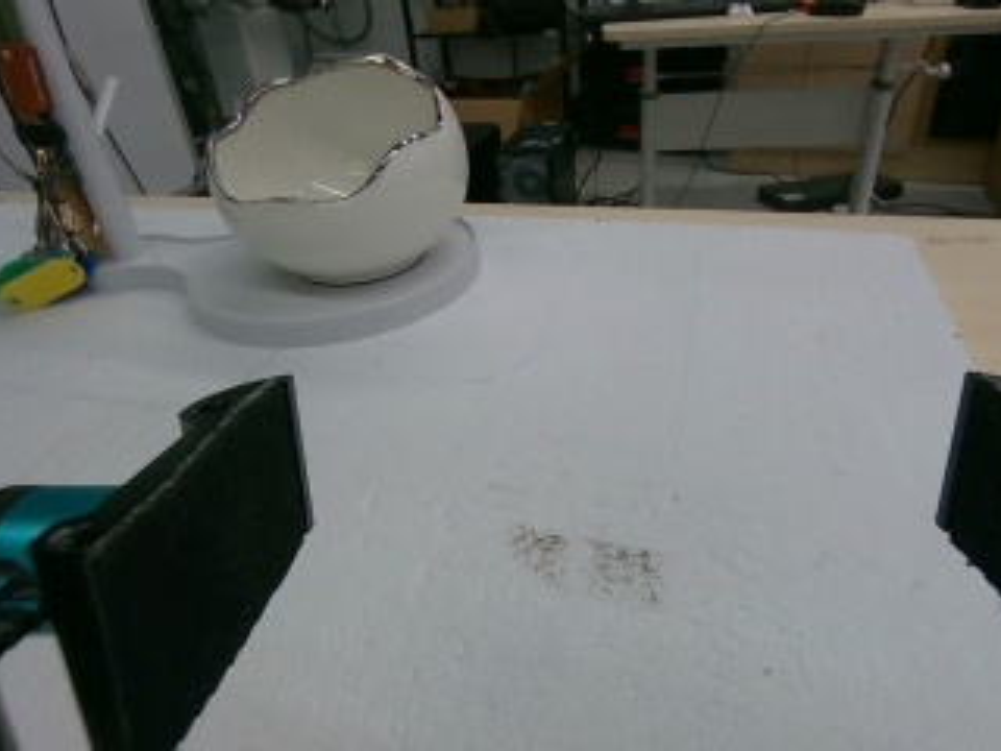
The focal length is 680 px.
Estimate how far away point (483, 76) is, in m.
3.027
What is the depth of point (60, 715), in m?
0.187
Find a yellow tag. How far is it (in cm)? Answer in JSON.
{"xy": [54, 276], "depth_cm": 39.5}
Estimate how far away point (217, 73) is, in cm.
282.4
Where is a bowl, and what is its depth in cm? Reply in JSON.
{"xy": [336, 167], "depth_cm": 41.1}
